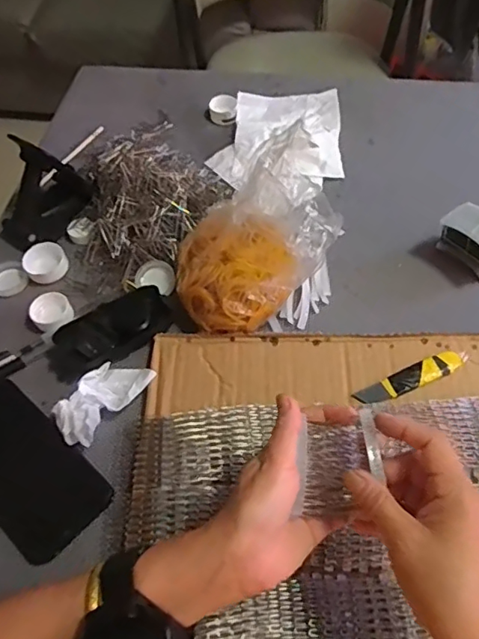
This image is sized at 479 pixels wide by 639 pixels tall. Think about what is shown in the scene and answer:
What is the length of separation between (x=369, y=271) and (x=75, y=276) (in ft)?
1.049

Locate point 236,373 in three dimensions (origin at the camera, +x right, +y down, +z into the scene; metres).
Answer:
(-0.003, 0.051, 0.489)

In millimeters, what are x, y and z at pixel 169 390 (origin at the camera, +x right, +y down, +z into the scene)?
(-63, 65, 480)

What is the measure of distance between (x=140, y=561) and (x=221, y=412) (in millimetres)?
164

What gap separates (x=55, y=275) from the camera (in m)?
0.571

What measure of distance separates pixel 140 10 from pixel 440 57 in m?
1.000

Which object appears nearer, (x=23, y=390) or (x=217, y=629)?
(x=217, y=629)

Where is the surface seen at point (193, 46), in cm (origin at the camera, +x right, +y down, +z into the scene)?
(-10.5, -63.3, 125.3)

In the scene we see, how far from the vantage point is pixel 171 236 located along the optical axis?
56.8 centimetres

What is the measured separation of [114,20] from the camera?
5.730 ft

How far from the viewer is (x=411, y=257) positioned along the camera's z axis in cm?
57.2

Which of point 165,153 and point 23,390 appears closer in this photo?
point 23,390

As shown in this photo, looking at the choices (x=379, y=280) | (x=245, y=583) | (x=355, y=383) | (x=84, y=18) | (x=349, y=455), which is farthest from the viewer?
(x=84, y=18)

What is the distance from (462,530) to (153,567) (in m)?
0.175

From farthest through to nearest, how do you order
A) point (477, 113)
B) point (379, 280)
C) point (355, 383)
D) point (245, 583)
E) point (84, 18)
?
point (84, 18) → point (477, 113) → point (379, 280) → point (355, 383) → point (245, 583)

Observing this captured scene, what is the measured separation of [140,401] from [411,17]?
3.783 feet

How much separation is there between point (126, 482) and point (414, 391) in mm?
262

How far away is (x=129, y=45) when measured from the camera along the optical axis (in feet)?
5.950

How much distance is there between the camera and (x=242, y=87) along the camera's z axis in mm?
763

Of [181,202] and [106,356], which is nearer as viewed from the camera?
[106,356]

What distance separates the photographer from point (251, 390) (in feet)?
1.571

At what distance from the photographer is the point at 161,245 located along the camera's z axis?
1.859ft

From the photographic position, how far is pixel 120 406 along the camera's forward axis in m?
0.473
